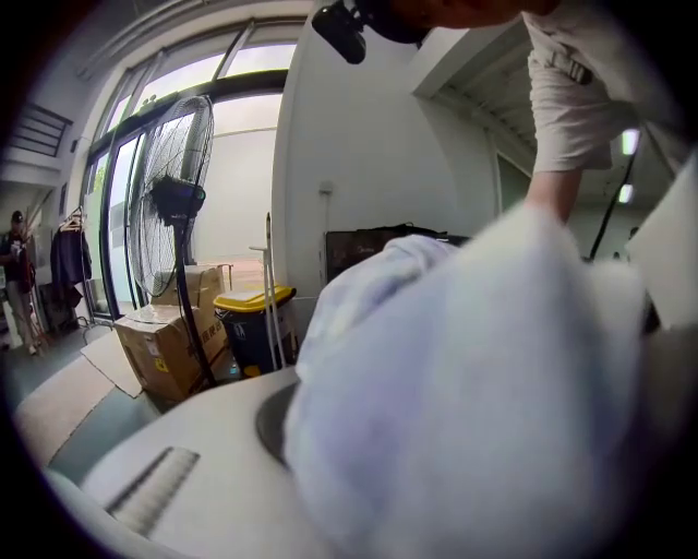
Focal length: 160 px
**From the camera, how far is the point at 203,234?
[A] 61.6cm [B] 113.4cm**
B

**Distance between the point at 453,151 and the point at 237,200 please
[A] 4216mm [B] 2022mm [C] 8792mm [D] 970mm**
B

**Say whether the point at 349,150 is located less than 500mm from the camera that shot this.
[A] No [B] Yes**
A

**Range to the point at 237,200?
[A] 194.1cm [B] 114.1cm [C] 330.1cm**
B

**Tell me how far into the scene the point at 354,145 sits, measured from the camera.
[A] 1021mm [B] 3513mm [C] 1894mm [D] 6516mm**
A

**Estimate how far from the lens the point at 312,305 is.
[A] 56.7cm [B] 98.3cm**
B

